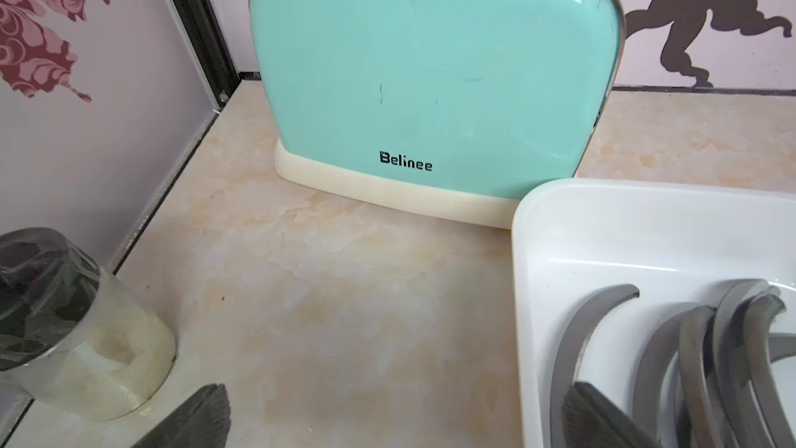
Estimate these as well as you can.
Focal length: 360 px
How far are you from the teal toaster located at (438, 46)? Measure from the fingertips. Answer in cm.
About 18.0cm straight-line.
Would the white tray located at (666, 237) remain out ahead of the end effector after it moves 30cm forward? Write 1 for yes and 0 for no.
0
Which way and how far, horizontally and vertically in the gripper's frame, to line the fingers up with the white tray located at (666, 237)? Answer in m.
The alignment correction needed for the white tray located at (666, 237) in the end effector's frame is 0.197m to the right and 0.048m down.
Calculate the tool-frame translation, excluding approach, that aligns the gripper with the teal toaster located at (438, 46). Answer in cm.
The in-plane displacement from the gripper axis to the teal toaster located at (438, 46) amounts to 2.8cm to the right and 6.9cm up.
